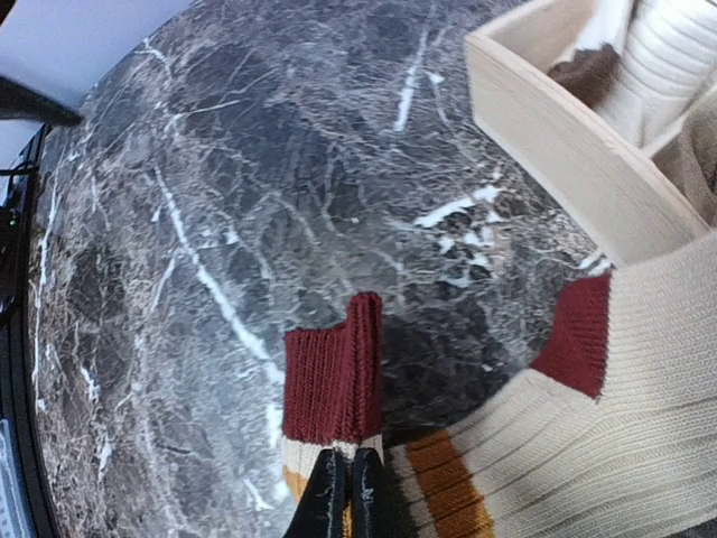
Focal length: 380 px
> distance from the spot at pixel column 435, row 205 to the spot at pixel column 122, row 345? [centimetres]
approximately 18.9 centimetres
> farther from camera: the spot at pixel column 217, row 288 than the spot at pixel column 86, row 241? Return a boolean.
false
> Please identify which of the spot at pixel column 214, row 289 and the spot at pixel column 435, row 205 is nearest the camera.
the spot at pixel column 435, row 205
> How much more depth does the spot at pixel column 122, row 345 have than the spot at pixel column 547, row 55? [centimetres]
approximately 6.4 centimetres
> Kindly provide the distance between the spot at pixel column 217, row 288 and the spot at pixel column 214, row 289. [centimetres]
approximately 0.2 centimetres
> distance from camera to the spot at pixel column 288, row 308? [centimetres]
approximately 16.9 centimetres
